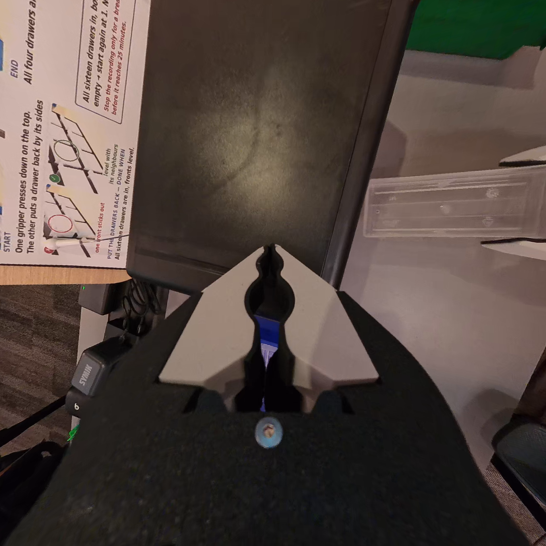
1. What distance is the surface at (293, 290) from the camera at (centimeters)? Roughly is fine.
I'd estimate 10 centimeters.
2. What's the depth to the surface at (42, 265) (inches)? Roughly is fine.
8 inches, roughly.
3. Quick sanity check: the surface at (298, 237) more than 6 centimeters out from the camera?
Yes.
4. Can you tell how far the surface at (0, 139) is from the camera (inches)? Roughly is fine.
Roughly 7 inches from the viewpoint.
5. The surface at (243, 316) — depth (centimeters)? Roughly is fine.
Roughly 8 centimeters.
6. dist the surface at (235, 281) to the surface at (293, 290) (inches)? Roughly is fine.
The distance is about 1 inch.
